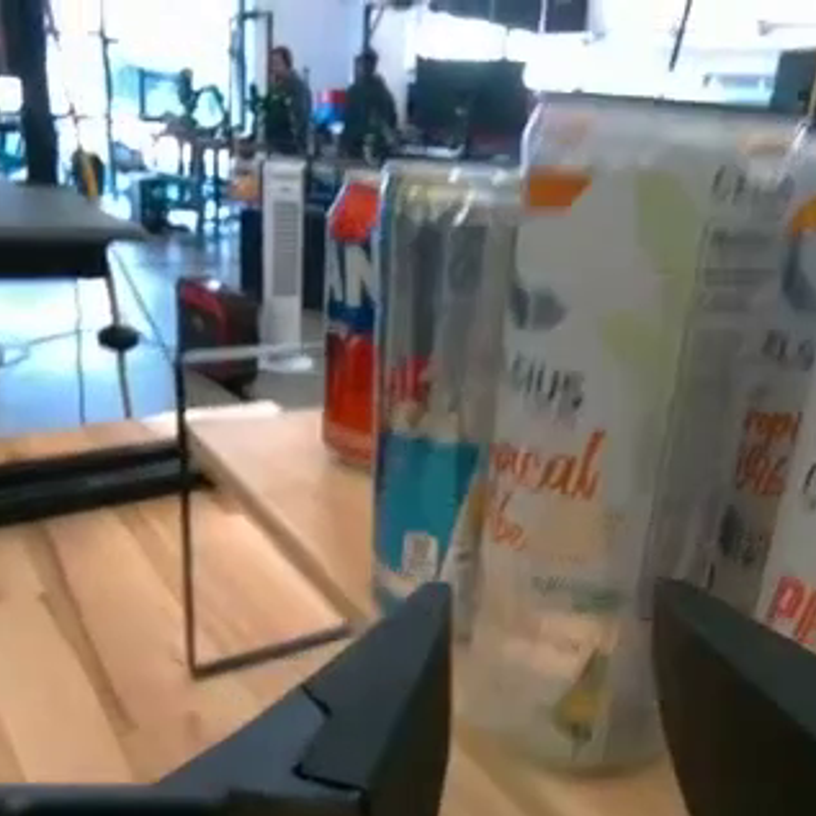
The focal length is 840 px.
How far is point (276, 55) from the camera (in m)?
4.443
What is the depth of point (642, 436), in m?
0.173
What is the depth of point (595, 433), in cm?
17.4
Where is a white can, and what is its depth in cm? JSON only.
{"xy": [652, 220], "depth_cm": 15.9}
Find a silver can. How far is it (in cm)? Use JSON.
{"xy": [446, 230], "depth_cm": 21.7}
